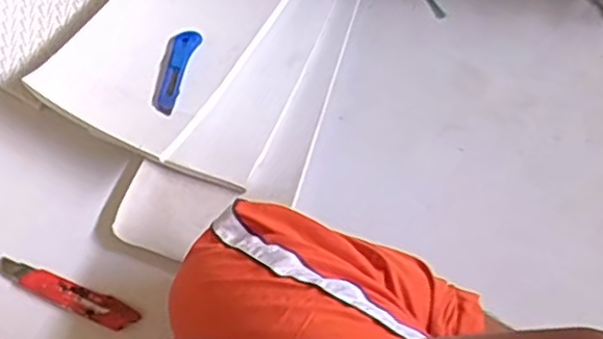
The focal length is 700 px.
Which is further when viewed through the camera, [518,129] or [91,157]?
[518,129]

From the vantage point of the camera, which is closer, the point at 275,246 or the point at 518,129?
the point at 275,246

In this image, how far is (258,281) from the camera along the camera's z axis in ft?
1.974

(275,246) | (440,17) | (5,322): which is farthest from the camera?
(440,17)

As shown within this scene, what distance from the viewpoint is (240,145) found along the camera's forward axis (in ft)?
2.671

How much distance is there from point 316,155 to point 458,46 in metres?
0.269

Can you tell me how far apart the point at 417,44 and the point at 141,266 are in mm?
478

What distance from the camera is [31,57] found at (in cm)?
87.2

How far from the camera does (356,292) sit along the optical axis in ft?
1.958

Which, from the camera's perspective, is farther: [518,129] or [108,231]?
[518,129]

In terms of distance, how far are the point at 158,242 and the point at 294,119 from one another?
22.6 cm

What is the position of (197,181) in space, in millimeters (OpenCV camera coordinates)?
(-119, 14, 795)

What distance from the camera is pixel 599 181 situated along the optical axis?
86.9cm

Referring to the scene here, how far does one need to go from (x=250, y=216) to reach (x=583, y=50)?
22.23 inches

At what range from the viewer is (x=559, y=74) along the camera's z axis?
94.8 centimetres

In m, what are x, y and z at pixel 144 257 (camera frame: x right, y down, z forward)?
(-0.172, 0.096, 0.754)

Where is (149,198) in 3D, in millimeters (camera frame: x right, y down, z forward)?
(-172, 32, 783)

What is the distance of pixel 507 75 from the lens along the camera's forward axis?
3.095 feet

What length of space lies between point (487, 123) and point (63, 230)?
21.02 inches

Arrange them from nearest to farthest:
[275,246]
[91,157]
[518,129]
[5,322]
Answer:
[275,246], [5,322], [91,157], [518,129]

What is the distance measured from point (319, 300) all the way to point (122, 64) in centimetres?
41.0

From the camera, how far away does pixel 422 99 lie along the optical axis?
36.09 inches

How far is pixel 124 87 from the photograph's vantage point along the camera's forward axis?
31.97 inches
